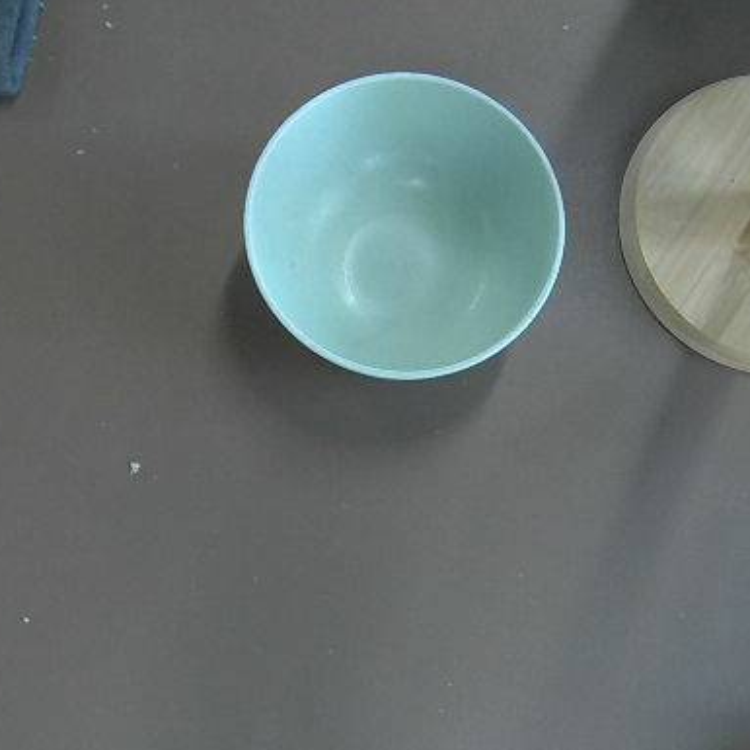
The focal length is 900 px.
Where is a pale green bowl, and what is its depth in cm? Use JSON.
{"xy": [404, 213], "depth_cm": 42.1}
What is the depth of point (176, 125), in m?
0.438
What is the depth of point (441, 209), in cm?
42.0
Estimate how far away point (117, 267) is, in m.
0.427
